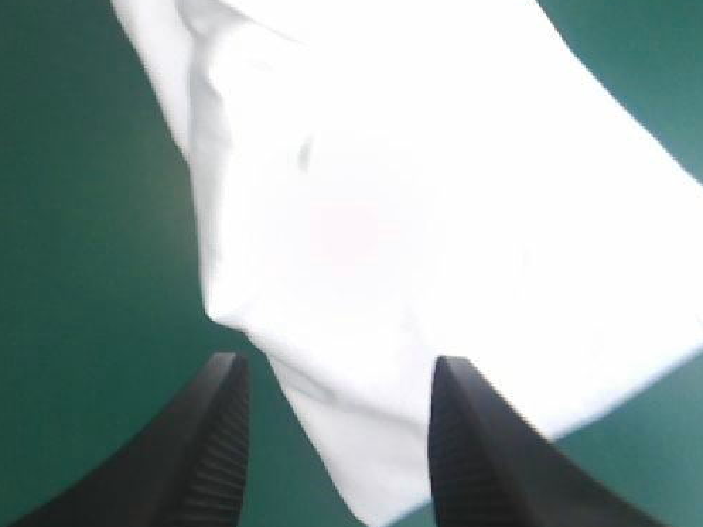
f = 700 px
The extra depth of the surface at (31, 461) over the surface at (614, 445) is 6.0 cm.
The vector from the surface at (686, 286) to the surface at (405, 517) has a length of 12.9 cm.
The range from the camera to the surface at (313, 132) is 26.4 cm.
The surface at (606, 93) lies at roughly 26.5 cm from the camera.
